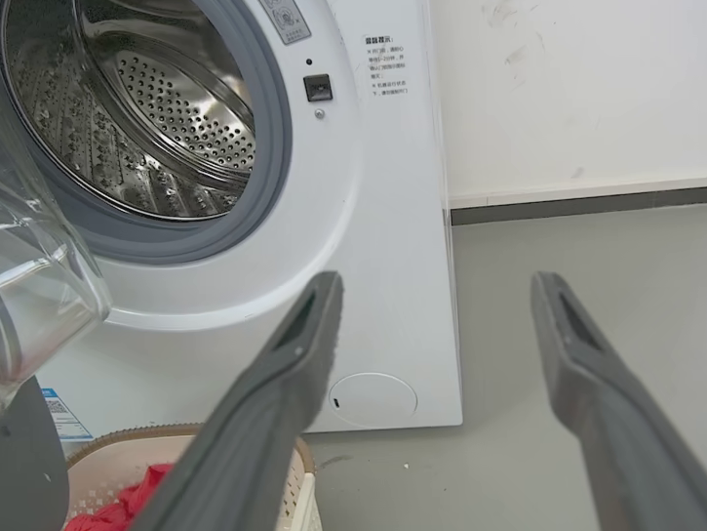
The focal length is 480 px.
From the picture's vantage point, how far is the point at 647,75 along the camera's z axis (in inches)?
35.35

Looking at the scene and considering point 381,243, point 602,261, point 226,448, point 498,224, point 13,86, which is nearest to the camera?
point 226,448

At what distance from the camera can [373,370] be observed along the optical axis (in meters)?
0.604

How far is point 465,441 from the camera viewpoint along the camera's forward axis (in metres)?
0.665

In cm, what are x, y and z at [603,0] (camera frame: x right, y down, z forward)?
(46.7, -50.3, 84.1)

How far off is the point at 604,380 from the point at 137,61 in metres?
0.927

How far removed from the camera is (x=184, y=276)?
0.577 meters

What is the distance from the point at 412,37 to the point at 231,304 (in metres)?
0.360

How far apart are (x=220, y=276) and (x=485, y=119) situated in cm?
68.8

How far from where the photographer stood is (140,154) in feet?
2.884

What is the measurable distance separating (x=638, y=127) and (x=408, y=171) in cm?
78.3

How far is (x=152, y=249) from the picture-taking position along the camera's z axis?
1.863ft

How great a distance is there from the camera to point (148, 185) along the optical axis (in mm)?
841

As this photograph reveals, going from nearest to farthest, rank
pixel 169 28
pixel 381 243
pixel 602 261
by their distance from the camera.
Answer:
pixel 381 243 < pixel 169 28 < pixel 602 261

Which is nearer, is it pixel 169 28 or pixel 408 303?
pixel 408 303

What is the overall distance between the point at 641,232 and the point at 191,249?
912mm

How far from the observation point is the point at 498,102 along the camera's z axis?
975mm

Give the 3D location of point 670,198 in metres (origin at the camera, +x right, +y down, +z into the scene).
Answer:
(0.729, -0.155, 1.020)

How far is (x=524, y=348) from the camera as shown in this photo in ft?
2.560

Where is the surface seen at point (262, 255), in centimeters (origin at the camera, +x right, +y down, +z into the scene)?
(-9.7, -1.1, 54.5)

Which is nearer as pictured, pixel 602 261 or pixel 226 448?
pixel 226 448

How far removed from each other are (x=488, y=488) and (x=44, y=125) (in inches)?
31.04

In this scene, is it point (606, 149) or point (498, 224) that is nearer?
point (606, 149)
